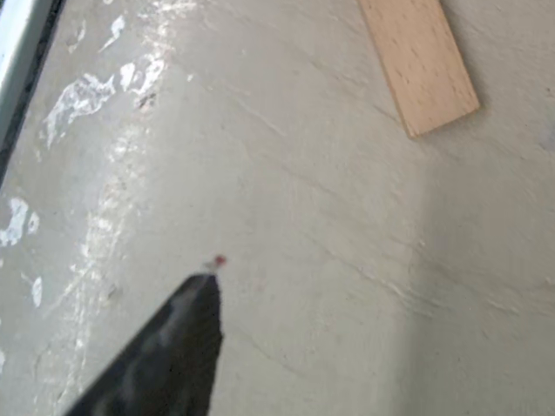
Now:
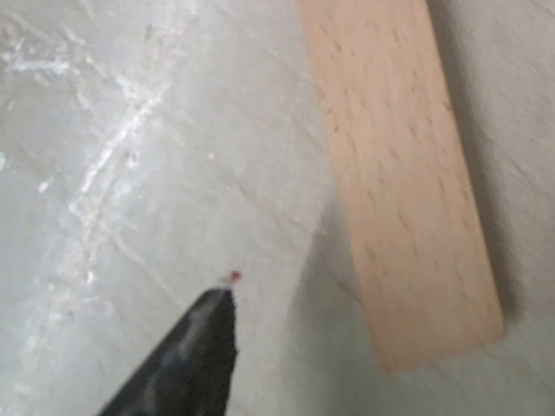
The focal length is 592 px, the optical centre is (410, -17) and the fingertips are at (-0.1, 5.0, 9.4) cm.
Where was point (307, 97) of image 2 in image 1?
[346, 4]
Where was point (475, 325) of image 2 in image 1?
[463, 104]
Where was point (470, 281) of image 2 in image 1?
[458, 81]
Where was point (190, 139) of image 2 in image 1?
[277, 38]
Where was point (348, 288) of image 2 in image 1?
[384, 110]
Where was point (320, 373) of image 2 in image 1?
[373, 162]
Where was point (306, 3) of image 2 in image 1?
out of view
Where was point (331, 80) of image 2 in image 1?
out of view
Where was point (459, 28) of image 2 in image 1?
out of view
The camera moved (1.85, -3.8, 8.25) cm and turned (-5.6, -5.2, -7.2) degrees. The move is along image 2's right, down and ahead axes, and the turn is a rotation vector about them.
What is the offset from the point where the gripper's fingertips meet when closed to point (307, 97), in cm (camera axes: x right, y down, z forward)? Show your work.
Match in image 1: (346, 4)
Lens distortion: small
Corrected for the turn = (346, 4) rotated by (5.6, 5.2, 7.2) degrees = (401, -59)
Parallax in y = -59 - 97 = -156 px
Pixels from centre = -59 - (-17) = -42 px
Depth = (focal length × move down - pixels from centre × move ahead) / parallax = (592 × (-3.8) - (-42) × 8.25) / (-156) = (-2249.6 - (-346.5)) / (-156) = -1903.1 / (-156) = 12.2 cm
Right of the camera ≈ -2.1 cm
Down from the camera ≈ 2.2 cm
Offset = (right, down, depth) - fingertips = (-2.1, 2.2, 12.2) - (-0.1, 5.0, 9.4) = (-2.0, -2.8, 2.8) cm
Between the fingers? no
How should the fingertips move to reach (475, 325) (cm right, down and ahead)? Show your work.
Match in image 1: (463, 104)
Lens distortion: small
Corrected for the turn = (463, 104) rotated by (5.6, 5.2, 7.2) degrees = (504, 55)
Parallax in y = 55 - 325 = -270 px
Pixels from centre = 55 - (-17) = 72 px
Depth = (focal length × move down - pixels from centre × move ahead) / parallax = (592 × (-3.8) - 72 × 8.25) / (-270) = (-2249.6 - 594) / (-270) = -2843.6 / (-270) = 10.5 cm
Right of the camera ≈ 1.1 cm
Down from the camera ≈ 5.7 cm
Offset = (right, down, depth) - fingertips = (1.1, 5.7, 10.5) - (-0.1, 5.0, 9.4) = (1.2, 0.7, 1.1) cm
Between the fingers? maybe
